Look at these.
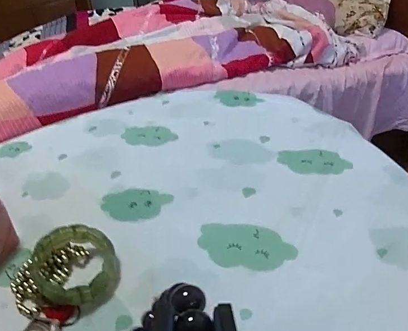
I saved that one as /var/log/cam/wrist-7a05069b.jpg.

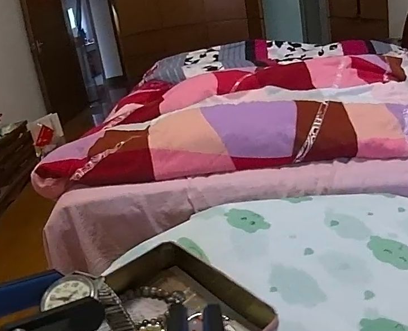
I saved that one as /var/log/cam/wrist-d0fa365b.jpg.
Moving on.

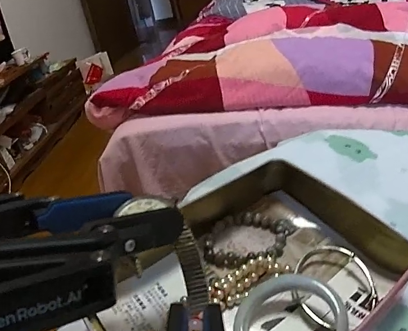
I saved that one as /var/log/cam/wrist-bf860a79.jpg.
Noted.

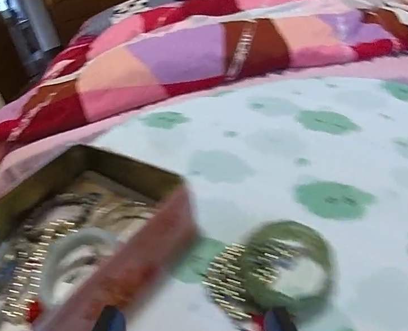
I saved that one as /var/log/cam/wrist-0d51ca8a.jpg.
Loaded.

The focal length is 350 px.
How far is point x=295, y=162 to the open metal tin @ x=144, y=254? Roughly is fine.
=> 16 centimeters
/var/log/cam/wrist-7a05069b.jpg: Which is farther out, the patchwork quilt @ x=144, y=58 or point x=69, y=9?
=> point x=69, y=9
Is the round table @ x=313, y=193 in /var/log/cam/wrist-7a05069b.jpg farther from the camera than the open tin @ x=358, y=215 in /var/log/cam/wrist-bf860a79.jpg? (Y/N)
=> Y
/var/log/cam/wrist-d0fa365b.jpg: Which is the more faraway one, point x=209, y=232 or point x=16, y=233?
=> point x=16, y=233
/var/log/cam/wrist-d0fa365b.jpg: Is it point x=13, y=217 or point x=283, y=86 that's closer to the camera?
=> point x=283, y=86
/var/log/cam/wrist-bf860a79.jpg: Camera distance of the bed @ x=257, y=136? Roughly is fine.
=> 79 centimeters
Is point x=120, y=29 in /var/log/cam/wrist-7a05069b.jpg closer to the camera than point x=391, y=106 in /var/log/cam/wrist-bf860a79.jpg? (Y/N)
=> N
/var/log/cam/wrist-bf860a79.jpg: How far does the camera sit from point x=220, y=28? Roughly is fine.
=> 129 centimeters
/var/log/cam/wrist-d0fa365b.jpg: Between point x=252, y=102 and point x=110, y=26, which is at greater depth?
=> point x=110, y=26
